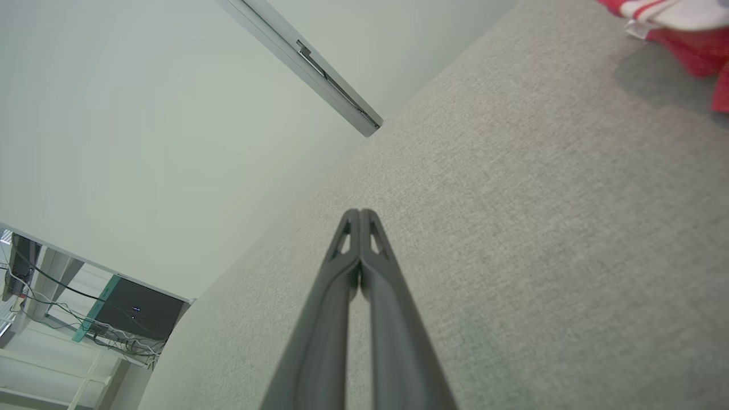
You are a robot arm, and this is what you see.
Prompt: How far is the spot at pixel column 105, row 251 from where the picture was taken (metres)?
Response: around 0.904 m

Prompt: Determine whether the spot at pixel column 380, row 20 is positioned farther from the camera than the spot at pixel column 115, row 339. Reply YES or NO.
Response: NO

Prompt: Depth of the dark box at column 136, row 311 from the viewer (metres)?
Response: around 1.582 m

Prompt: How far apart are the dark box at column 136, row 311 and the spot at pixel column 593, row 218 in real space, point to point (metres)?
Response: around 2.137 m

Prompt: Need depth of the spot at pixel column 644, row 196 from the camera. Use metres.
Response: around 0.122 m

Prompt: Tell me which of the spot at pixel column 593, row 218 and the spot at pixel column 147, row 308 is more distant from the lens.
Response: the spot at pixel column 147, row 308

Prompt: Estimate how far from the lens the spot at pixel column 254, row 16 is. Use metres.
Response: around 0.543 m

